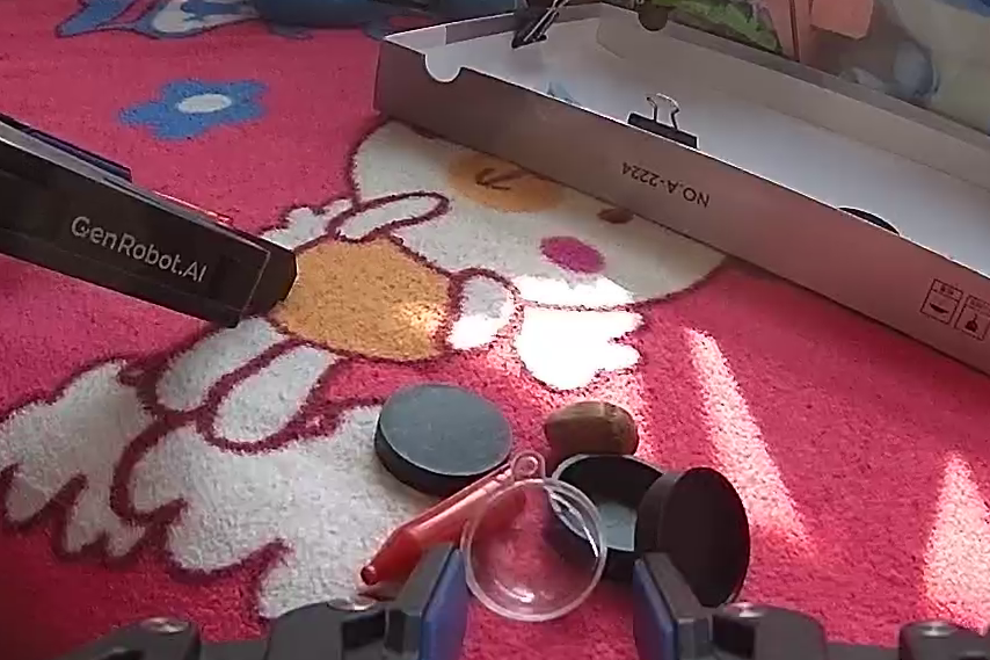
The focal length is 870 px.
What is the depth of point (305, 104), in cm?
38.3
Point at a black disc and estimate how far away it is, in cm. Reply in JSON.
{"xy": [442, 437], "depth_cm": 20.5}
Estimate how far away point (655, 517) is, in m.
0.17
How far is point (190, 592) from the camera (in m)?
0.16
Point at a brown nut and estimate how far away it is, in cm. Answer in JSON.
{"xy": [592, 425], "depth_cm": 21.0}
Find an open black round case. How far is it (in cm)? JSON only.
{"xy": [653, 519], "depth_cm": 17.5}
